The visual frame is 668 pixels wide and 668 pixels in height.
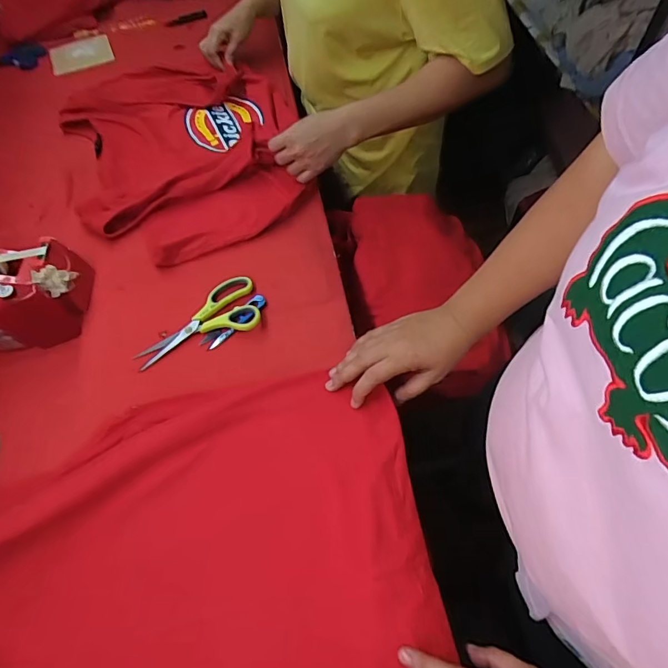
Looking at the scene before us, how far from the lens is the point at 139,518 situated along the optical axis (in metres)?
0.481

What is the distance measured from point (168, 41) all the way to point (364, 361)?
34.83 inches

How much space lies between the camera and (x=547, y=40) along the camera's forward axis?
130.7 cm

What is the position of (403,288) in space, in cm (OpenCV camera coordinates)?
(11.2, -7.4, 71.5)

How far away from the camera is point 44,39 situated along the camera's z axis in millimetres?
1000

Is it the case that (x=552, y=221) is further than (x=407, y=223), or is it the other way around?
(x=407, y=223)

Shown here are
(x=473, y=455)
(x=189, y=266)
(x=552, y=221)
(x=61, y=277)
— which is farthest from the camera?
(x=473, y=455)

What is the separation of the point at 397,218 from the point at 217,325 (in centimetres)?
35.5

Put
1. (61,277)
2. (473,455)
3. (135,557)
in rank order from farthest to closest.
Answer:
(473,455)
(61,277)
(135,557)

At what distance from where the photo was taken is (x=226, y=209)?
2.301 feet

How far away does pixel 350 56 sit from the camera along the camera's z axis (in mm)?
670

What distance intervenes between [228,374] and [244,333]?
0.064m

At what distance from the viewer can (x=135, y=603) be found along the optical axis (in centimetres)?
45.3

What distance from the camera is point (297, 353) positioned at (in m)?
0.588

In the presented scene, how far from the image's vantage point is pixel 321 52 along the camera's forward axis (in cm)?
66.7

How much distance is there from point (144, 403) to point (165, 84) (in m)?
0.637

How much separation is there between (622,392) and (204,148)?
0.765 m

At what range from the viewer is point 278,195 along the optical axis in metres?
0.707

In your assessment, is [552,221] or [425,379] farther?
[425,379]

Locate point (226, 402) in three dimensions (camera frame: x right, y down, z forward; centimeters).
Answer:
(-13.2, 8.4, 54.5)

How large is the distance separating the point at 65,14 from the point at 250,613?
1.215 metres

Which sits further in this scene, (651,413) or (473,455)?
(473,455)

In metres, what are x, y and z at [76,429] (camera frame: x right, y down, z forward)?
(-0.307, 0.114, 0.531)
